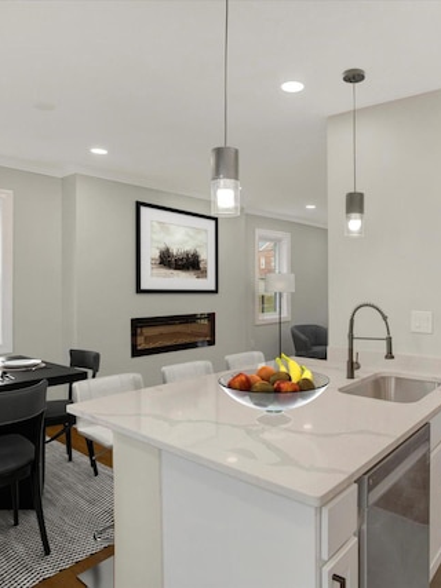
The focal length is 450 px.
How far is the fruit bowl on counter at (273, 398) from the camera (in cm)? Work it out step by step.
Endpoints: (218, 382), (329, 382)
Actual size ~ 39.4 cm
Apparent size = 329 - 218 = 111 px
Depth = focal length * actual size / apparent size = 450 * 39.4 / 111 = 159.7 cm
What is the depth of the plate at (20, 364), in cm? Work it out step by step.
Endpoints: (2, 366), (44, 363)
Actual size ~ 29.5 cm
Apparent size = sqrt((44 - 2)**2 + (366 - 363)**2) = 42 px
Depth = focal length * actual size / apparent size = 450 * 29.5 / 42 = 316.1 cm
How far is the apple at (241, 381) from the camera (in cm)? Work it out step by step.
Endpoints: (227, 382), (252, 382)
Actual size ~ 9.3 cm
Apparent size = 252 - 227 = 25 px
Depth = focal length * actual size / apparent size = 450 * 9.3 / 25 = 167.4 cm
